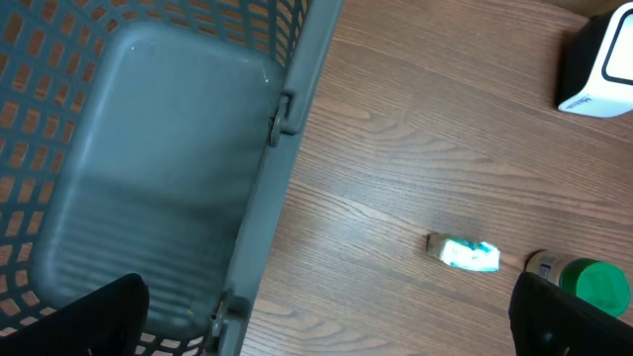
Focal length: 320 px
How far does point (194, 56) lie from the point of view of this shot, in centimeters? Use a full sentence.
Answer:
From the lens, point (194, 56) is about 40.8 cm away.
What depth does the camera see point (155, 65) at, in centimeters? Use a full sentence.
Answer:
In camera coordinates, point (155, 65) has a depth of 40.3 cm.
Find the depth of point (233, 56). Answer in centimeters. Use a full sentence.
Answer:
Looking through the camera, point (233, 56) is about 41.1 cm away.
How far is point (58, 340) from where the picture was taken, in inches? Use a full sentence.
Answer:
The distance between the lens and point (58, 340) is 2.4 in.
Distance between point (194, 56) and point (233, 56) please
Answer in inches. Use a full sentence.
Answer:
Point (233, 56) lies at a distance from point (194, 56) of about 2.0 in.
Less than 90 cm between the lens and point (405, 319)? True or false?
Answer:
true
